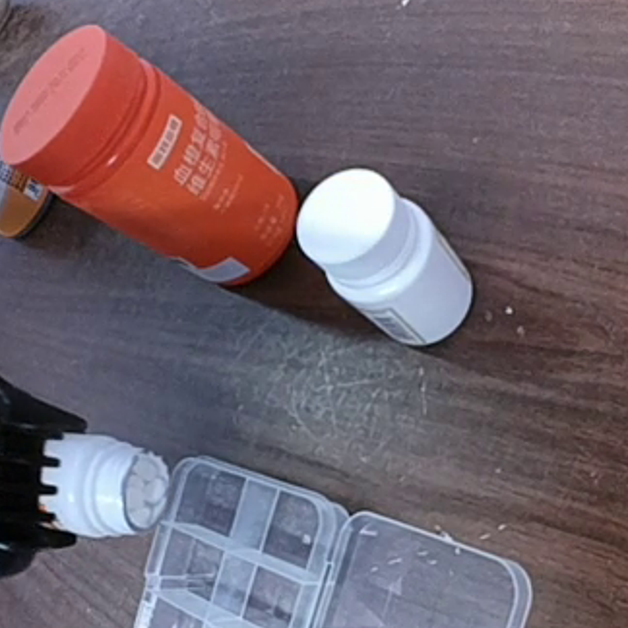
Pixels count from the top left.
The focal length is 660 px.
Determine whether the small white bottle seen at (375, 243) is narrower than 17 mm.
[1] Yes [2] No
2
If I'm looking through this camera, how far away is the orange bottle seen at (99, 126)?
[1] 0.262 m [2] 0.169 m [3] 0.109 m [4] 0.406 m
2
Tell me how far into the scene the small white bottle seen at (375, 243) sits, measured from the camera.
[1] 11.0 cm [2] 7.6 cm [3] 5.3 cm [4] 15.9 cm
4
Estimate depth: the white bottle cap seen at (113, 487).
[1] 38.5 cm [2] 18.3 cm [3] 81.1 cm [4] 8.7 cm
2
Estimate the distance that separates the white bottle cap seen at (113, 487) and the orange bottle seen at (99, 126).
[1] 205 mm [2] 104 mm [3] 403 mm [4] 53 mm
2
